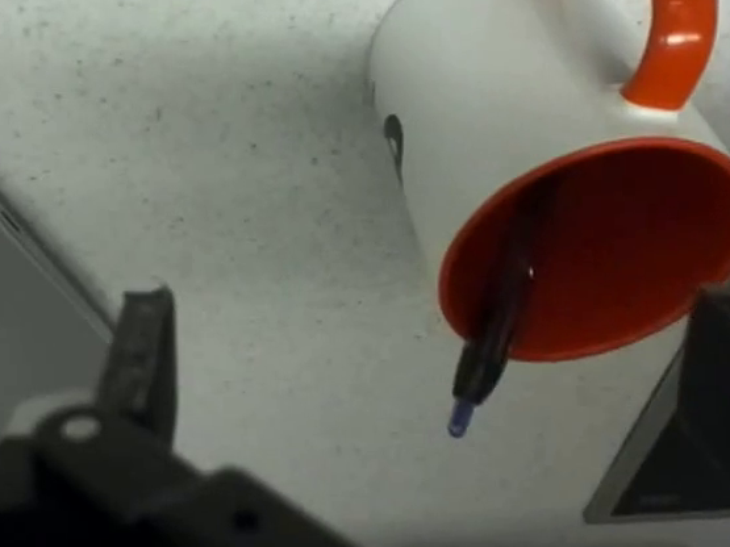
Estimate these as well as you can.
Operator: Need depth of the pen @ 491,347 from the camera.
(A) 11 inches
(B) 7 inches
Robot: A
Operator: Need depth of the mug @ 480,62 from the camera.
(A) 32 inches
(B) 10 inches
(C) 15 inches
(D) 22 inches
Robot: B
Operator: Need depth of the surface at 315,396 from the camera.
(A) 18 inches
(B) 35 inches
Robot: A
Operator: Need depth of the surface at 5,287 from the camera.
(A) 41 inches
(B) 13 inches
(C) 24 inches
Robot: B
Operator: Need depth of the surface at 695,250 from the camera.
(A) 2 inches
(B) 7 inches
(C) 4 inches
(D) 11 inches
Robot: D
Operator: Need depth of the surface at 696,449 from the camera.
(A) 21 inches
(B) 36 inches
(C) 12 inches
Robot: A
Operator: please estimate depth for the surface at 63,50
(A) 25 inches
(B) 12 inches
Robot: B
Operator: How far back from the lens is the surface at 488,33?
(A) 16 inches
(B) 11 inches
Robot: B
